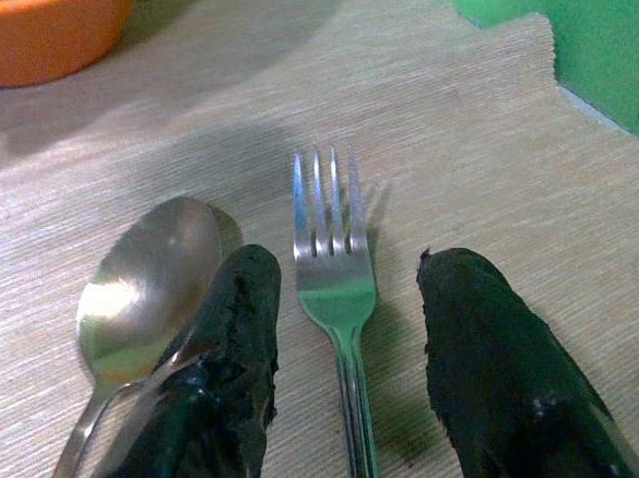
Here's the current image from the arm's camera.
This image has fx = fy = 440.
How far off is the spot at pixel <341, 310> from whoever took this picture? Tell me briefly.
Depth: 13.0 cm.
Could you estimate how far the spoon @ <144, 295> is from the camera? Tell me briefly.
Depth: 13.1 cm.
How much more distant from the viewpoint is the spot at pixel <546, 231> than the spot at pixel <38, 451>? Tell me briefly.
The spot at pixel <546, 231> is 4.0 cm farther back.
